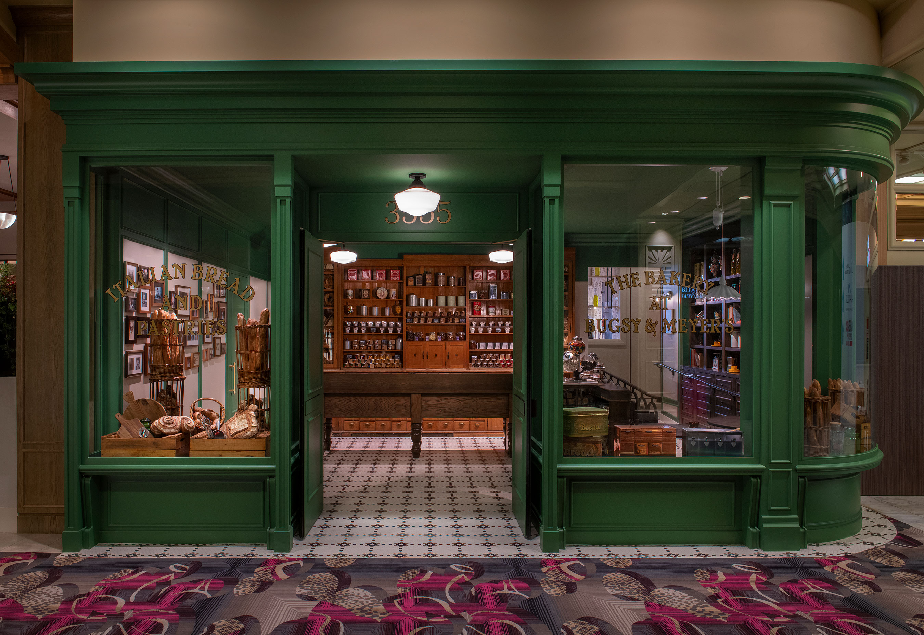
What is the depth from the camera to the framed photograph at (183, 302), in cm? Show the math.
Opposite edges: (180, 285), (180, 316)
True span across the line of sight ≈ 22.7 cm
Span in the image = 316 - 285 = 31 px
Focal length ≈ 500 px
Depth = focal length · true span / span in the image = 500 · 22.7 / 31 = 366.1 cm
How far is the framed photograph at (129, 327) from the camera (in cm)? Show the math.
Opposite edges: (130, 315), (130, 343)
True span across the line of sight ≈ 20.2 cm
Span in the image = 343 - 315 = 28 px
Depth = focal length · true span / span in the image = 500 · 20.2 / 28 = 360.7 cm
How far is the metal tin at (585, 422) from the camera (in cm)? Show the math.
Opposite edges: (563, 422), (608, 422)
True span across the line of sight ≈ 33.1 cm
Span in the image = 608 - 563 = 45 px
Depth = focal length · true span / span in the image = 500 · 33.1 / 45 = 367.8 cm
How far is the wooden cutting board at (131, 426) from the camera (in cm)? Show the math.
Opposite edges: (114, 415), (151, 436)
True span across the line of sight ≈ 30.6 cm
Span in the image = √((151 - 114)² + (436 - 415)²) = 43 px
Depth = focal length · true span / span in the image = 500 · 30.6 / 43 = 355.8 cm
